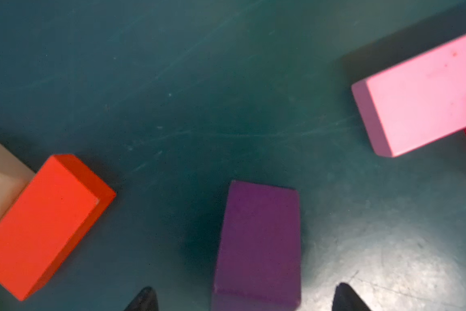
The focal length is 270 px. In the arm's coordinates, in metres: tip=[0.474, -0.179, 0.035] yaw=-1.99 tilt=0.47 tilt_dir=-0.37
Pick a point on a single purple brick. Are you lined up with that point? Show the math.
Single purple brick: pixel (258, 252)
Going straight down, the gripper lands at: (243, 292)
Gap right in the picture ≈ 0.005 m
Gap up in the picture ≈ 0.013 m
Picture right, in the arm's axes = (cos(yaw), sin(yaw)) = (cos(-1.99), sin(-1.99)) = (-0.407, -0.913)
Picture up, in the arm's axes = (-sin(yaw), cos(yaw)) = (0.913, -0.407)
Move = gap right × picture right + gap up × picture up = 0.005 × (-0.407, -0.913) + 0.013 × (0.913, -0.407) = (0.010, -0.010) m
Target = tip + move = (0.474, -0.179) + (0.010, -0.010) = (0.484, -0.189) m
Distance to move = √(0.010² + (-0.010)²) = 0.014 m
Lined up (within 0.02 m)? 0.014 < 0.02, so yes
